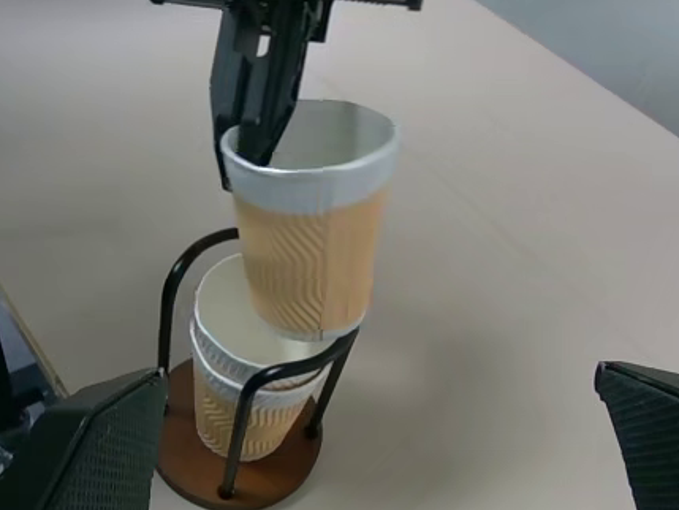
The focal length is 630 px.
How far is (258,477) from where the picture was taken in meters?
0.325

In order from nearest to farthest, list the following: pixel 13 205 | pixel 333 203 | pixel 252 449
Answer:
pixel 333 203
pixel 252 449
pixel 13 205

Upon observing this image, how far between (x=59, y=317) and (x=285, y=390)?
184mm

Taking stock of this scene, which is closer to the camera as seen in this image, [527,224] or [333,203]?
[333,203]

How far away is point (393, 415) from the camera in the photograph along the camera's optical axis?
38.0cm

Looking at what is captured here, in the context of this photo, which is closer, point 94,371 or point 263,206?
point 263,206

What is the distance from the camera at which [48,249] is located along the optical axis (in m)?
0.414

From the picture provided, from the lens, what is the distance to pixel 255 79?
0.240 m

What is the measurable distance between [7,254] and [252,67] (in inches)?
10.09

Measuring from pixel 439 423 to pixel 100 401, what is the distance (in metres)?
0.330

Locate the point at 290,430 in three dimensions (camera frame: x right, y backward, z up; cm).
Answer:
(-2.8, -34.8, -10.0)

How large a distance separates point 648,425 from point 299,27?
0.642 feet

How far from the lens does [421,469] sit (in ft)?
1.178

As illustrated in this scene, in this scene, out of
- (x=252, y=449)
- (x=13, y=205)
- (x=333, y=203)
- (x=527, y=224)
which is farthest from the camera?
(x=527, y=224)

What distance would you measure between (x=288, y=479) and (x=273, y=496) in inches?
0.53

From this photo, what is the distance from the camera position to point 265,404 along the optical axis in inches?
10.78

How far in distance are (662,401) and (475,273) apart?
416 millimetres

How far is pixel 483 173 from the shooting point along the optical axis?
60.3cm

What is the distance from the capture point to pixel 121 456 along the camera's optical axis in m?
0.080

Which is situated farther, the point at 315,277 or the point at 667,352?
the point at 667,352

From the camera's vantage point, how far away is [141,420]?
0.294ft

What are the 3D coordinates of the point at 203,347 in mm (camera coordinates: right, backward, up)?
(-61, -274, -42)

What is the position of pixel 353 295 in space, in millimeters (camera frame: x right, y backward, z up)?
(6, -262, -17)
